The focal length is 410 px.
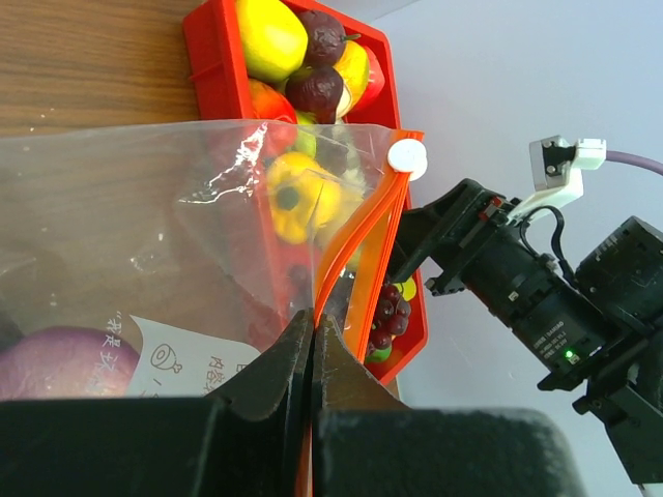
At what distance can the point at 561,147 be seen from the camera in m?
0.293

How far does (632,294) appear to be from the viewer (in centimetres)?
25.9

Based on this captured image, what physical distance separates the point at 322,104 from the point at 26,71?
219 millimetres

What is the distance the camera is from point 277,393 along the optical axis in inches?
2.97

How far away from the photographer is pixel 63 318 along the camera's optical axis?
281 millimetres

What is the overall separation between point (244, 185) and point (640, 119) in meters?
0.468

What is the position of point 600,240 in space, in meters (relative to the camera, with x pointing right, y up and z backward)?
(0.345, 0.015, -0.526)

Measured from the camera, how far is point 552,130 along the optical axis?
1.725ft

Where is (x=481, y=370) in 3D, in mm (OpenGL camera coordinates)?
(235, -194, -661)

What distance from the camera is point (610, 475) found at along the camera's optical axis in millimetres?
580

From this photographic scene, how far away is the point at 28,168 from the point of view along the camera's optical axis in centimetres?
26.9

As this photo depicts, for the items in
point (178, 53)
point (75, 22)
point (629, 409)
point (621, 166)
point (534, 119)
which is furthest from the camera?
point (534, 119)

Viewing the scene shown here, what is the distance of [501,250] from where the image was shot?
0.309m

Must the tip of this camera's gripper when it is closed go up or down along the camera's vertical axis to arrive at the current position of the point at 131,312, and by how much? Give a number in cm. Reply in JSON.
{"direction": "down", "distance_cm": 2.3}

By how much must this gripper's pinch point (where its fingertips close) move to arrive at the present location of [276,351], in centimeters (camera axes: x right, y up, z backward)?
(-0.7, -0.1, 4.7)

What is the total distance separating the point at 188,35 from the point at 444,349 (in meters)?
0.582

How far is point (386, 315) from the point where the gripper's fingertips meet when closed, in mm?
256

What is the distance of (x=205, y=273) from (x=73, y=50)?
0.641 ft

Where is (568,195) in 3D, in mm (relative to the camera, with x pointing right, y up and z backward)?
(174, 43, -302)

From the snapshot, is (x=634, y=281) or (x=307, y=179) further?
(x=307, y=179)

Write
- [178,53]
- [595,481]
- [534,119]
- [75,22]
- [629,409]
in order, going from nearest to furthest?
[629,409] < [75,22] < [178,53] < [534,119] < [595,481]

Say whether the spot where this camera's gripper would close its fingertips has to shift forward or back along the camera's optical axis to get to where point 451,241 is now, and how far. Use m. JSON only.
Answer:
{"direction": "forward", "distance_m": 0.172}

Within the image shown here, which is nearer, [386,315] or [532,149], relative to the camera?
[532,149]

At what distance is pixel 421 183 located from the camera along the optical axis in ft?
2.103

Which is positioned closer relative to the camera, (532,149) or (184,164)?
(532,149)

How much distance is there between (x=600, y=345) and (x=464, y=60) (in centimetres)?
44.0

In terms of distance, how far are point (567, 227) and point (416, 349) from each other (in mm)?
264
